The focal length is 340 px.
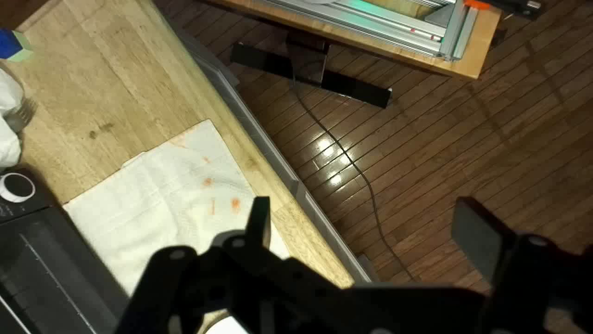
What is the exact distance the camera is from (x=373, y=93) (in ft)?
4.304

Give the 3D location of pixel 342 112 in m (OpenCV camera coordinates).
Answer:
(0.180, -0.234, 1.414)

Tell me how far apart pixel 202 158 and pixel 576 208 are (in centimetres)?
159.3

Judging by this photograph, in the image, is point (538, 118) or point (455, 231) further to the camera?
point (538, 118)

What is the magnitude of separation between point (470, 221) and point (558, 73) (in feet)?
5.301

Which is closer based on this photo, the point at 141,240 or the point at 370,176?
the point at 141,240

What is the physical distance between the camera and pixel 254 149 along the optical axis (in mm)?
538

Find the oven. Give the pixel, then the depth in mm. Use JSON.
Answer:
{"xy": [46, 260], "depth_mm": 484}

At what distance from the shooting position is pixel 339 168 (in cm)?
144.3

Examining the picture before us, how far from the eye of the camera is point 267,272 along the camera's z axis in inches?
3.66

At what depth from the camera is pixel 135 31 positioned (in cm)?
52.1

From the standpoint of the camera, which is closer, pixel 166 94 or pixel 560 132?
pixel 166 94

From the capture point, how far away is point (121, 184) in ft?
1.788

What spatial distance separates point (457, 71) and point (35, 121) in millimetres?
687

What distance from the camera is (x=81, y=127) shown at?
53.8 cm

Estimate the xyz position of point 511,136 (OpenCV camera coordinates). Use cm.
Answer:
(87.5, -13.2, 140.2)

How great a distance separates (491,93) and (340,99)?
61.1 cm

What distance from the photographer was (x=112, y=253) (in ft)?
1.828
